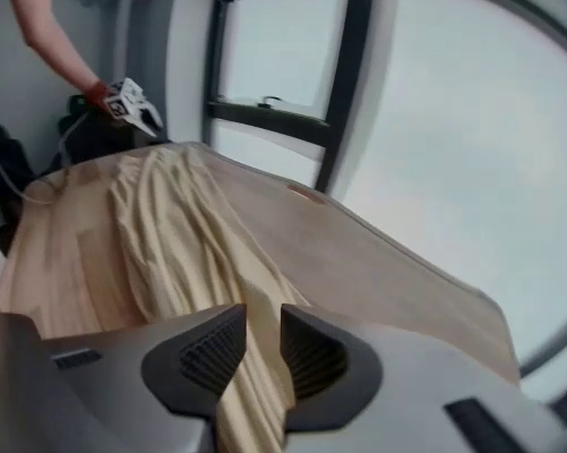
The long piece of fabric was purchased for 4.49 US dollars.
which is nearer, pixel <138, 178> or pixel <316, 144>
pixel <138, 178>

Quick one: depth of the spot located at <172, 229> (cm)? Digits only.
26.0

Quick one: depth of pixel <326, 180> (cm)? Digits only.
72.7

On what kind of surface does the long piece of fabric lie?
A wooden tabletop

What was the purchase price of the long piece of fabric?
4.49 US dollars

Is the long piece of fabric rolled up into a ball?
No, it is not.

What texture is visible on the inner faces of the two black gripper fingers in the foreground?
The inner faces are covered with fine parallel ridges.

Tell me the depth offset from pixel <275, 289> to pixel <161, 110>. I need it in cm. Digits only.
56.0

